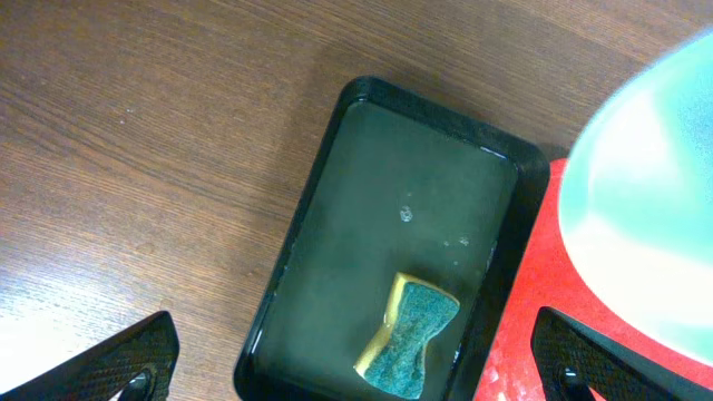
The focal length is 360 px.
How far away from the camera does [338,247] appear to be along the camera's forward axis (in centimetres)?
31.7

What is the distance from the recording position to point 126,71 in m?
0.306

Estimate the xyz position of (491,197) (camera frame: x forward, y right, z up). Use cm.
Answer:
(33.5, 12.5, 0.3)

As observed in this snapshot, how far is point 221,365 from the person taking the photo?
305 millimetres

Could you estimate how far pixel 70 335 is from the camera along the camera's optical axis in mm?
292

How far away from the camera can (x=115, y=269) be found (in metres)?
0.298

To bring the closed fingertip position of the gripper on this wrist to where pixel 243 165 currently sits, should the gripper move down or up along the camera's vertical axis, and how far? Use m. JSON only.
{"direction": "up", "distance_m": 0.065}

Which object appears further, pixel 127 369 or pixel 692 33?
pixel 692 33

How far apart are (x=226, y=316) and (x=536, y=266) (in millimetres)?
285

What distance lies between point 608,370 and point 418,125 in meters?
0.281

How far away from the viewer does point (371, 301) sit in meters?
0.319

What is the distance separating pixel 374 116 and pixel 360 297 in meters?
0.162

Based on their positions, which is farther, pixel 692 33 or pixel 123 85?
pixel 692 33

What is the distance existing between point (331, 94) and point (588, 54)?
26.3 cm

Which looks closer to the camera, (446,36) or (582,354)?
(582,354)

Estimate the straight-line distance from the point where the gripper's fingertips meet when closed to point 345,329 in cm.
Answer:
23.4

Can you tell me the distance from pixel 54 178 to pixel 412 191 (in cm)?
30.2

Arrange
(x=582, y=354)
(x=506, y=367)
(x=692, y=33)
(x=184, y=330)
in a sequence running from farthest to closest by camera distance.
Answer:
1. (x=692, y=33)
2. (x=506, y=367)
3. (x=184, y=330)
4. (x=582, y=354)

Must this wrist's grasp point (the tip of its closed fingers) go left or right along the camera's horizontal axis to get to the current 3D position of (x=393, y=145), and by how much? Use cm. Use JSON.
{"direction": "right", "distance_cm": 3.4}

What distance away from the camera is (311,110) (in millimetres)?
323

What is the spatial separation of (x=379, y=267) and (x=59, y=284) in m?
0.264

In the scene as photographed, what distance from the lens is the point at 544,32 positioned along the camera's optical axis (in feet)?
1.165

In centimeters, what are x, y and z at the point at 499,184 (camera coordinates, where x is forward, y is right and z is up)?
(33.7, 13.2, 1.6)

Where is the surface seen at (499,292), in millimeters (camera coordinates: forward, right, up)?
(308, 122, -78)

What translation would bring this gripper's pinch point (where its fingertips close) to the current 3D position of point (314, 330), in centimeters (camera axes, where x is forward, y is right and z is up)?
(21.7, -3.6, -7.8)

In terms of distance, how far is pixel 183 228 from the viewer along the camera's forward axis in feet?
1.003

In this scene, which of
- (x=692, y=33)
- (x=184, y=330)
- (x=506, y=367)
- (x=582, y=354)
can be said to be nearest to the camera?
(x=582, y=354)
